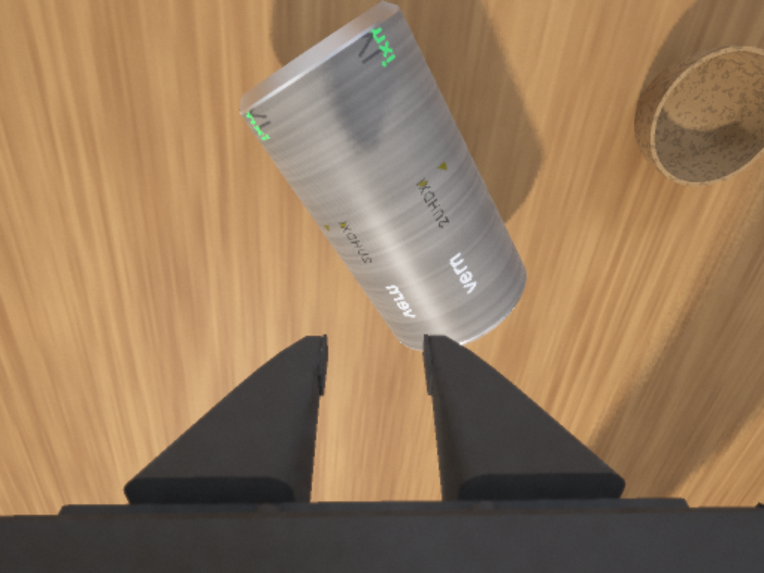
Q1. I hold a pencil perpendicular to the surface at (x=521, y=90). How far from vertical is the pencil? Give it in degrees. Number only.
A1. 0

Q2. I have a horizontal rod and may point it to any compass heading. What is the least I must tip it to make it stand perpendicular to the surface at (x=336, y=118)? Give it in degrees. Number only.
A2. 89

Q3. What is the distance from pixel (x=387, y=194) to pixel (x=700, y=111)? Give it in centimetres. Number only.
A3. 15.5

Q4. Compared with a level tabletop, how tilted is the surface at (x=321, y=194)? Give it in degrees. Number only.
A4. 37

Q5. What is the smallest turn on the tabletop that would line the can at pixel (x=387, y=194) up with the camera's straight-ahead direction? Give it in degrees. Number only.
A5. 27

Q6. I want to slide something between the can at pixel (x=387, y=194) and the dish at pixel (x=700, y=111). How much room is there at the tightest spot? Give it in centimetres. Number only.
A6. 6.7

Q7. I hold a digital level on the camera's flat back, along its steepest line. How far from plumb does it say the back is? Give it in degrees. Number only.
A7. 61

